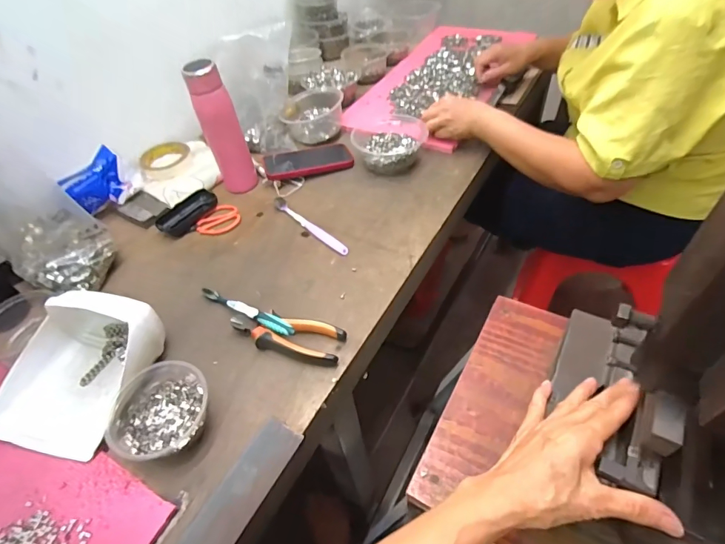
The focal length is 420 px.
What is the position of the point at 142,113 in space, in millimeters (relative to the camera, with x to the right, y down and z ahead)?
(-435, -313, 810)

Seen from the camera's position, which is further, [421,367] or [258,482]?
[421,367]

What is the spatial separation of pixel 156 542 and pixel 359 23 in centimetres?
123.3

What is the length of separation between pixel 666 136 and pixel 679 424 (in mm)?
488

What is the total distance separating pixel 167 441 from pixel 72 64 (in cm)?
65.9

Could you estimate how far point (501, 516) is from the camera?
31.6cm

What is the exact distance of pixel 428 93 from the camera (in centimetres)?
90.1

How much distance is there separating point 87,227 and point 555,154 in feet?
2.36

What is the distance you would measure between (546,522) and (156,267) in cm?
59.8

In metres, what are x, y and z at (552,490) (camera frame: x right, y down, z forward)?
(0.143, 0.165, 0.319)

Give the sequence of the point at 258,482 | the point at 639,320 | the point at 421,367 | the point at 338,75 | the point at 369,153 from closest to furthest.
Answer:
the point at 639,320 < the point at 258,482 < the point at 369,153 < the point at 338,75 < the point at 421,367

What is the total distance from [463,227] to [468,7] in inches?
32.17

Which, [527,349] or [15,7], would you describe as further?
[15,7]

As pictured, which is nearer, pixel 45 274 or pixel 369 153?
pixel 45 274

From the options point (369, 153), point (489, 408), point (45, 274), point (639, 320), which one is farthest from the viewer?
point (369, 153)

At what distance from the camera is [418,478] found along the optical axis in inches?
17.77

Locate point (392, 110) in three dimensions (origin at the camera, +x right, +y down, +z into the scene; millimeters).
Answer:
(60, -337, 868)

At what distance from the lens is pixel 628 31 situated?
60.7 centimetres

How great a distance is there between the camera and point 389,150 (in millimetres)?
742

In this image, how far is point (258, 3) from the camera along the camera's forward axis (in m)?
0.98

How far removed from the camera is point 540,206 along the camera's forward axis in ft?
3.16

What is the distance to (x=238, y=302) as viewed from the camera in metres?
0.56

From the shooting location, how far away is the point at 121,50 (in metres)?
0.77
